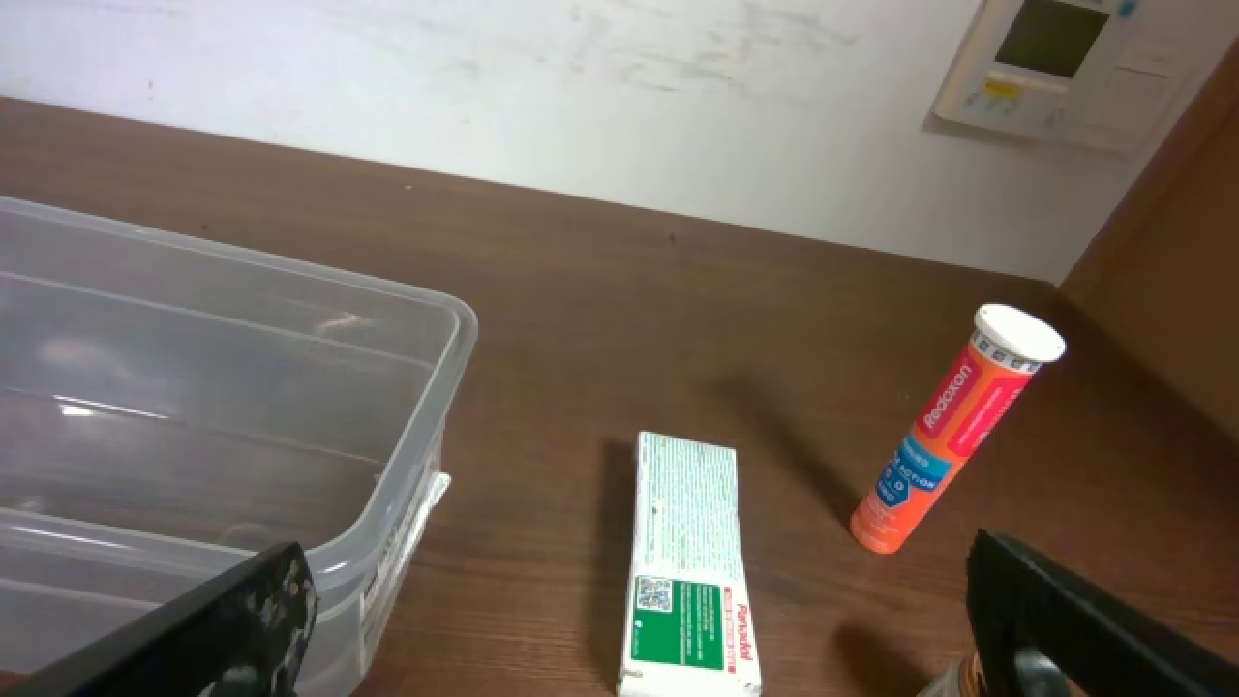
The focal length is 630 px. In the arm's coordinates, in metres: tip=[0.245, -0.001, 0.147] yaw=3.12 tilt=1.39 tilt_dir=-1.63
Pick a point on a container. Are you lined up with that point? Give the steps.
Container: at (229, 378)
Where the gripper would land, going straight down: below the picture
Gap right in the picture ≈ -0.149 m
Gap up in the picture ≈ 0.156 m
Picture right, in the arm's axes = (cos(yaw), sin(yaw)) = (cos(3.12), sin(3.12)) = (-1.000, 0.022)
Picture up, in the arm's axes = (-sin(yaw), cos(yaw)) = (-0.022, -1.000)
Move = gap right × picture right + gap up × picture up = -0.149 × (-1.000, 0.022) + 0.156 × (-0.022, -1.000) = (0.146, -0.159) m
Target = tip + move = (0.245, -0.001) + (0.146, -0.159) = (0.391, -0.160) m
Length of the move = √(0.146² + (-0.159)²) = 0.216 m
Lined up (within 0.02 m)? 0.216 ≥ 0.02, so no
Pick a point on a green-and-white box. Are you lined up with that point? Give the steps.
Green-and-white box: at (690, 645)
Where the gripper would land, going straight down: below the picture
Gap right in the picture ≈ 0.055 m
Gap up in the picture ≈ 0.067 m
Picture right, in the arm's axes = (cos(yaw), sin(yaw)) = (cos(3.12), sin(3.12)) = (-1.000, 0.022)
Picture up, in the arm's axes = (-sin(yaw), cos(yaw)) = (-0.022, -1.000)
Move = gap right × picture right + gap up × picture up = 0.055 × (-1.000, 0.022) + 0.067 × (-0.022, -1.000) = (-0.056, -0.066) m
Target = tip + move = (0.245, -0.001) + (-0.056, -0.066) = (0.189, -0.067) m
Length of the move = √((-0.056)² + (-0.066)²) = 0.087 m
Lined up (within 0.02 m)? 0.087 ≥ 0.02, so no
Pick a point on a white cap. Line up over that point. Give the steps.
White cap: at (1009, 326)
Where the gripper would land, going straight down: below the picture
Gap right in the picture ≈ 0.166 m
Gap up in the picture ≈ 0.155 m
Picture right, in the arm's axes = (cos(yaw), sin(yaw)) = (cos(3.12), sin(3.12)) = (-1.000, 0.022)
Picture up, in the arm's axes = (-sin(yaw), cos(yaw)) = (-0.022, -1.000)
Move = gap right × picture right + gap up × picture up = 0.166 × (-1.000, 0.022) + 0.155 × (-0.022, -1.000) = (-0.169, -0.151) m
Target = tip + move = (0.245, -0.001) + (-0.169, -0.151) = (0.076, -0.152) m
Length of the move = √((-0.169)² + (-0.151)²) = 0.227 m
Lined up already (within 0.02 m)? 0.227 ≥ 0.02, so no
